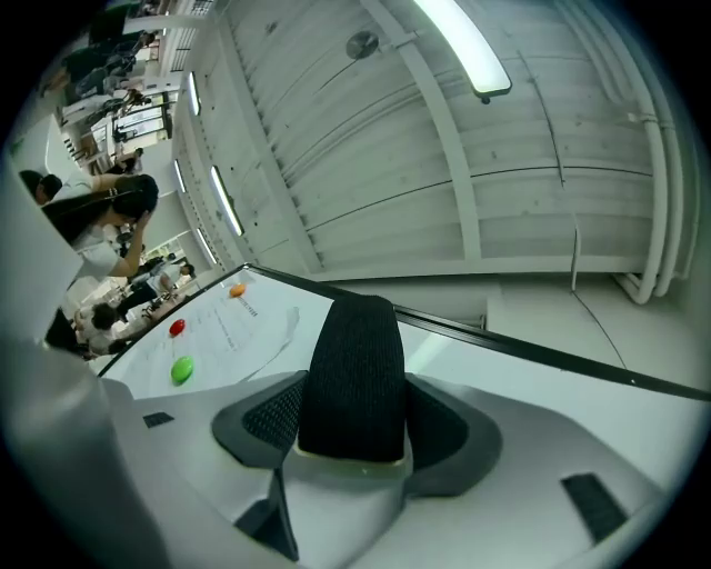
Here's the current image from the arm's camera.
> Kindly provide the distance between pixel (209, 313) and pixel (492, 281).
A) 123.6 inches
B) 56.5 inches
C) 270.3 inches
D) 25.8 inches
B
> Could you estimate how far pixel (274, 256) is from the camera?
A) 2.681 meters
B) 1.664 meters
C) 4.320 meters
A
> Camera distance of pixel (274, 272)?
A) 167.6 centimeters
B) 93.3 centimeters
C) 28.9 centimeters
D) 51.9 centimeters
C
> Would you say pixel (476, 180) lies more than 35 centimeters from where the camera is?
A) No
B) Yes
B
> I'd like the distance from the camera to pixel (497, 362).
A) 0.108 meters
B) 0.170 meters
A
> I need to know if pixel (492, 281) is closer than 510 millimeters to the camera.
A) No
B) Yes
A
